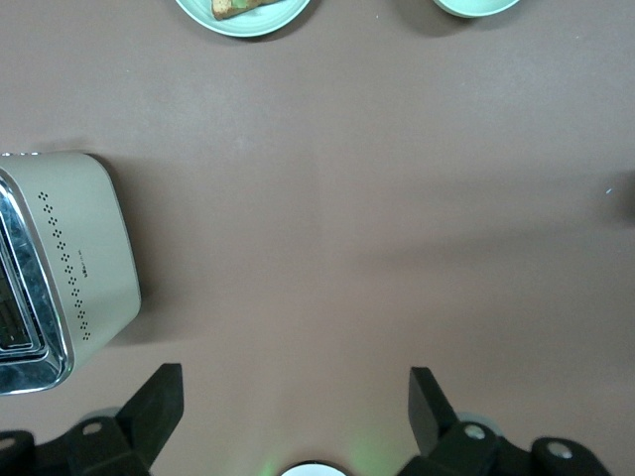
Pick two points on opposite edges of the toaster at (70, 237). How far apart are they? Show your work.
Physical size ≈ 26.1 cm
Edge pixels: (70, 153), (70, 373)
Apparent size = 373 − 153 = 220 px
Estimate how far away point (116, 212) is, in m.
0.511
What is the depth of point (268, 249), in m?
0.548
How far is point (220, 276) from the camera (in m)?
0.560
